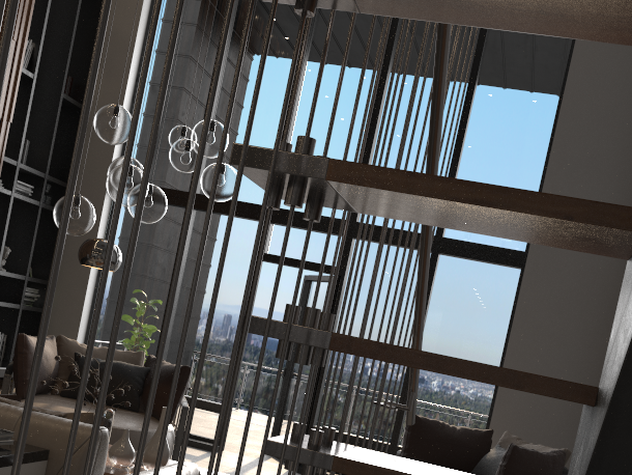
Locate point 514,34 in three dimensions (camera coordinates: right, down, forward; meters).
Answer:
(1.88, -1.88, 9.06)

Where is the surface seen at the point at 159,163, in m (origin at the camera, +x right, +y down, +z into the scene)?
(-1.64, -0.75, 9.70)

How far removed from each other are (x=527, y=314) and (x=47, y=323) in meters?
7.98

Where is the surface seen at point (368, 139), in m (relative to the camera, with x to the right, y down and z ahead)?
(0.51, -0.93, 9.12)

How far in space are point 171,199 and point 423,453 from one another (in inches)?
155

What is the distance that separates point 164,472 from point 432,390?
17.2ft

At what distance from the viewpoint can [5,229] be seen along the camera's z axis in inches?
338

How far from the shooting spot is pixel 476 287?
8.76 meters

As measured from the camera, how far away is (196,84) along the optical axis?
9.74 meters

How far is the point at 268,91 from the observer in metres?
9.54

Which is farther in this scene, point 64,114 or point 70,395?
point 64,114

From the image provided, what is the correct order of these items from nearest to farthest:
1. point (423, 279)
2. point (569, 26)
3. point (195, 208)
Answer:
point (569, 26)
point (423, 279)
point (195, 208)

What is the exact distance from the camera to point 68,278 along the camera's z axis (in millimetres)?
9445

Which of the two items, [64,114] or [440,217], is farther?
[64,114]

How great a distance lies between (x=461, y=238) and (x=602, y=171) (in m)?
1.39

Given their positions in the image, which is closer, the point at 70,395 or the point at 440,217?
the point at 440,217

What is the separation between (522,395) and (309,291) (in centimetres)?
261

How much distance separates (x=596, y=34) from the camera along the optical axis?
1159mm

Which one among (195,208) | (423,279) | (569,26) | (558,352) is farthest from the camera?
(195,208)

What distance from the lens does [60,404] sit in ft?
22.5

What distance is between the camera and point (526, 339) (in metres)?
8.32

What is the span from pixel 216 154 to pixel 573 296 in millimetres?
4205

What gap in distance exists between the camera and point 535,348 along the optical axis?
829 cm
